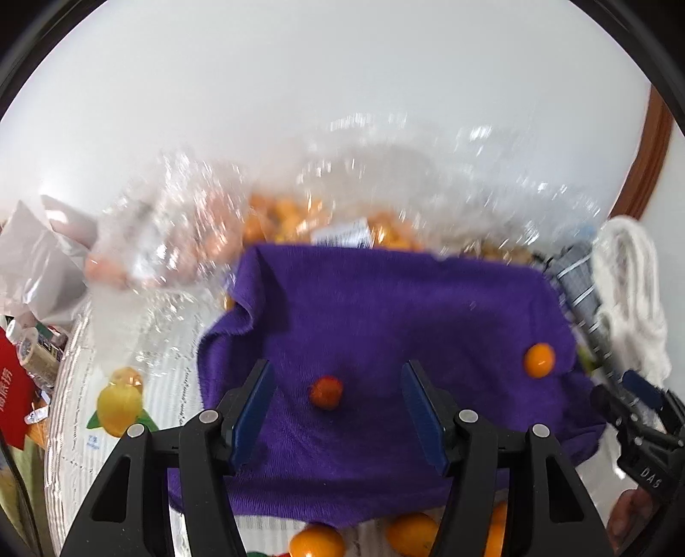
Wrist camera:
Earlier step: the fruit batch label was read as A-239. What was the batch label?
The fruit batch label was A-239.
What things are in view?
A purple towel, small orange and red fruits, clear plastic bags of produce, a white rope-like bundle and black gripper fingers are in view.
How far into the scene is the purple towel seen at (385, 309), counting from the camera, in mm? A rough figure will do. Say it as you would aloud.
two hundred thirty-three millimetres
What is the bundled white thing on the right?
It looks like a coil of thick white cord or a bunched white cloth.
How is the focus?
Slightly soft, with some blur.
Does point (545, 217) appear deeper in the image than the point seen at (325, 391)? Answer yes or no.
yes
